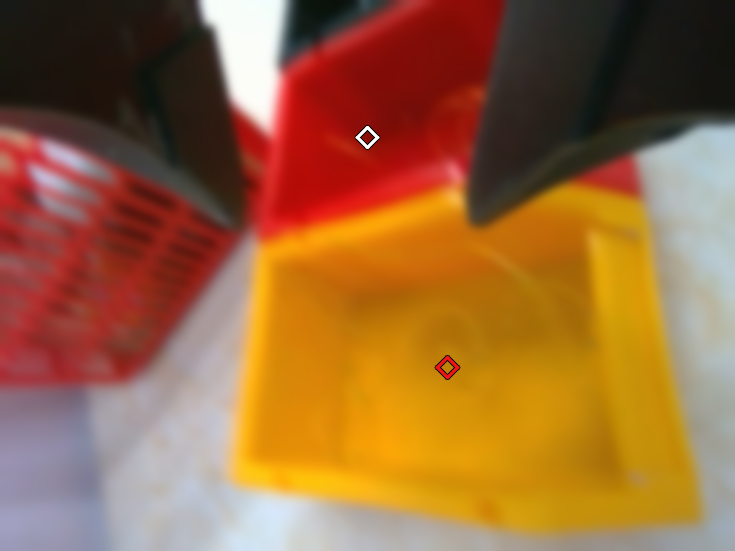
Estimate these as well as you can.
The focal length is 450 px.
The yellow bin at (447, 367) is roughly eleven centimetres across.
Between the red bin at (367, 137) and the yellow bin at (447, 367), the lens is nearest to the yellow bin.
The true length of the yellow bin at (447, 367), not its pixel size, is eighteen centimetres.
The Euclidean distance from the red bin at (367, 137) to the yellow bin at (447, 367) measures seventeen centimetres.
